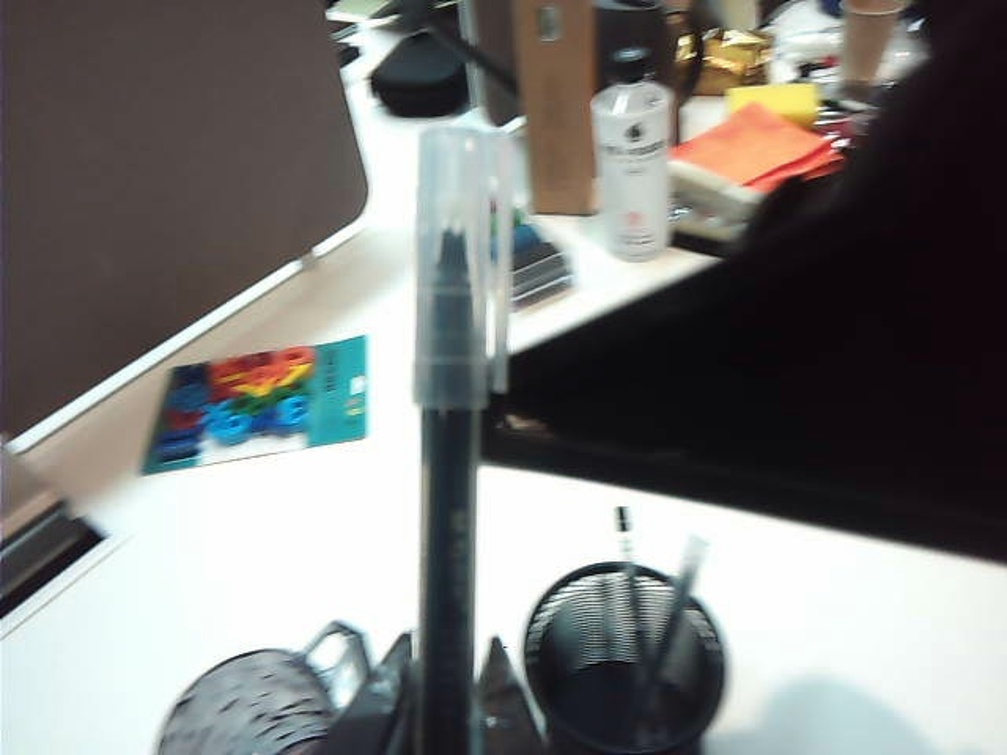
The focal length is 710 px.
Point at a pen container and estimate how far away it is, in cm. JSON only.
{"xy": [586, 659], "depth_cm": 40.4}
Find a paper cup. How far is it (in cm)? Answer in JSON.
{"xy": [866, 63], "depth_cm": 95.1}
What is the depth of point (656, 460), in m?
0.10
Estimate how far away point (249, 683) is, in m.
0.34
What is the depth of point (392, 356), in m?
0.64
